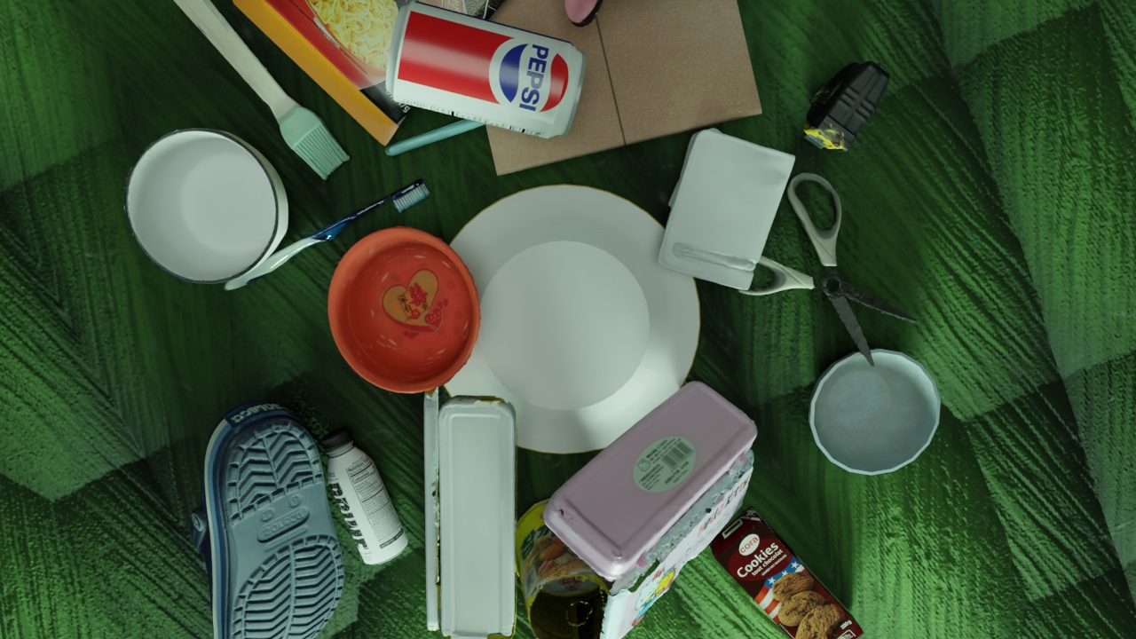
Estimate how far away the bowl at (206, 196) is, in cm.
63.3
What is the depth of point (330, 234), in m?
0.656
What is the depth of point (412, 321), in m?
0.629
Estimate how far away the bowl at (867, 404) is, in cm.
68.1
